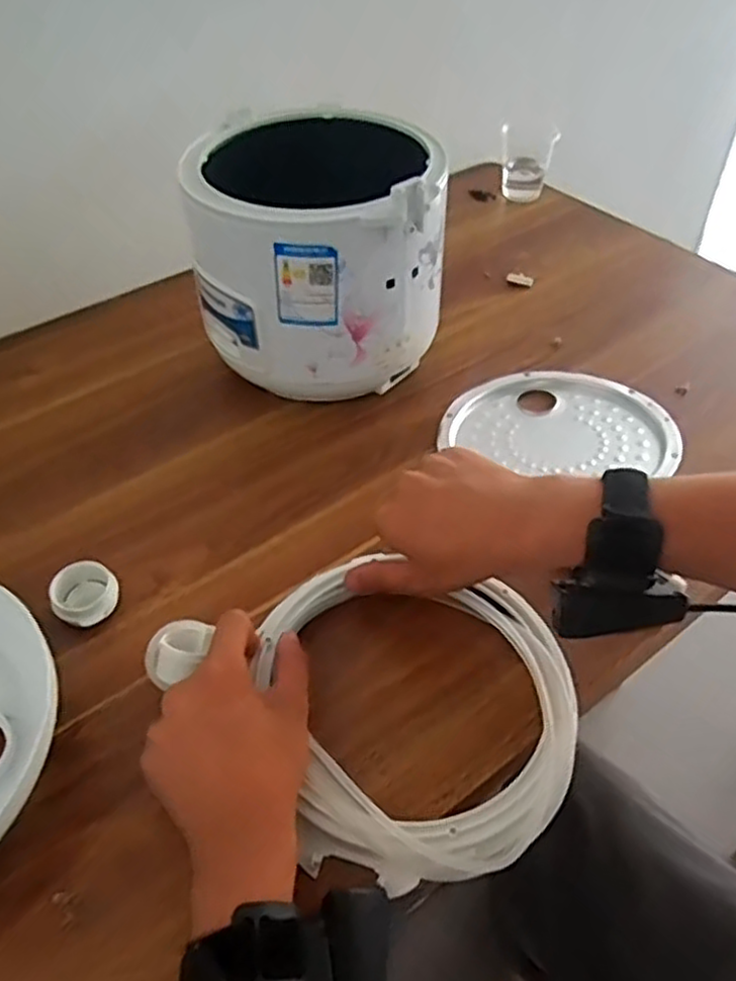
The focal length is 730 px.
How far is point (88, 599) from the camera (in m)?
0.477
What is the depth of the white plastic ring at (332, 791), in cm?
42.9
